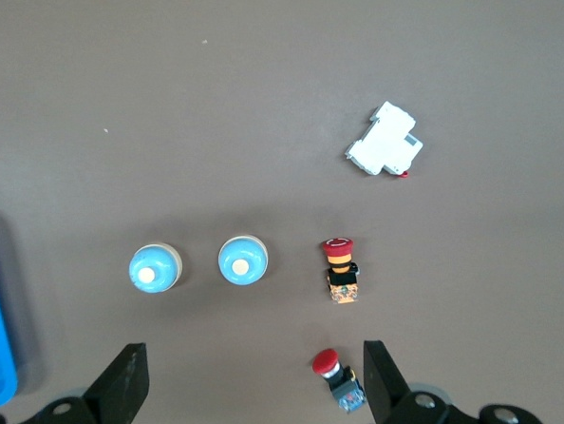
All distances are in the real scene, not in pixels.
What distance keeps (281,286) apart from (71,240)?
0.938 feet

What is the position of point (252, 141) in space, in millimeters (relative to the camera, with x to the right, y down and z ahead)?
(-38, -89, 464)

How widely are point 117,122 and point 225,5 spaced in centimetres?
19.7

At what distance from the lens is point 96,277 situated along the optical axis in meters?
0.49

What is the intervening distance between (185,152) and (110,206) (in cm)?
12.3

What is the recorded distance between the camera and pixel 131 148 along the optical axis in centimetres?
46.7

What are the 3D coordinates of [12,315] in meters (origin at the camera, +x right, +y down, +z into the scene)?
(-0.371, 0.142, 0.498)

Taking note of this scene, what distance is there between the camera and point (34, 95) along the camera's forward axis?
0.46 metres

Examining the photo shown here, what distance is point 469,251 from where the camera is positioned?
0.47 metres

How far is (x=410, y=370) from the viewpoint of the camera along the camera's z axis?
19.58 inches

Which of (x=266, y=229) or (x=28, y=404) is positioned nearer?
(x=266, y=229)

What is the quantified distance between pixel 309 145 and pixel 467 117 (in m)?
0.20

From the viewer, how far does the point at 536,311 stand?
483 mm

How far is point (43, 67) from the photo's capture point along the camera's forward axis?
0.46 m

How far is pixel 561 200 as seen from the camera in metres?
0.46

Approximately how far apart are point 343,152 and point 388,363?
1.186ft

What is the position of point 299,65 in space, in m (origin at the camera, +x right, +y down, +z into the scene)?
(0.021, -0.180, 0.451)

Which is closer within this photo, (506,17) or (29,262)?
(506,17)

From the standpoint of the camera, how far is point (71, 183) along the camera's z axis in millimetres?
474

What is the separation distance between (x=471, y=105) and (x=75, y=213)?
20.62 inches

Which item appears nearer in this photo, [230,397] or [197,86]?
[197,86]
